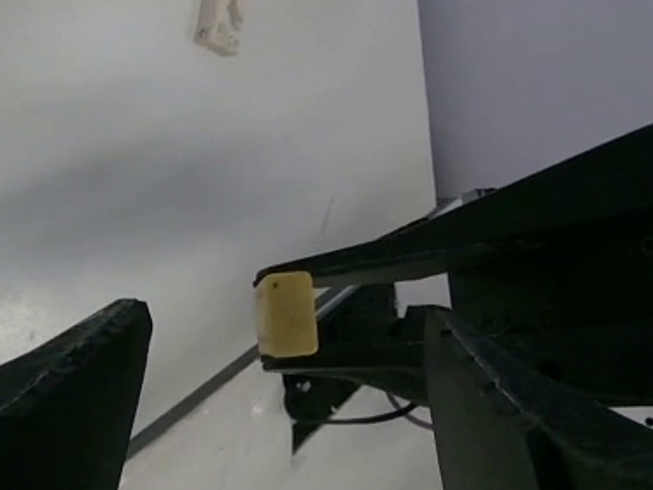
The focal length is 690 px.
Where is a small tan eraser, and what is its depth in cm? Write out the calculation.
Pixel: (284, 303)
Endpoints: (283, 274), (289, 356)
Apparent span = sqrt((289 - 283)**2 + (356 - 274)**2) = 82 px
True span ~ 2.3 cm
Distance from the camera = focal length * true span / apparent span = 690 * 2.3 / 82 = 19.4 cm
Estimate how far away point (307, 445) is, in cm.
68.0
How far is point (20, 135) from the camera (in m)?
0.404
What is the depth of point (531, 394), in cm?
9.3
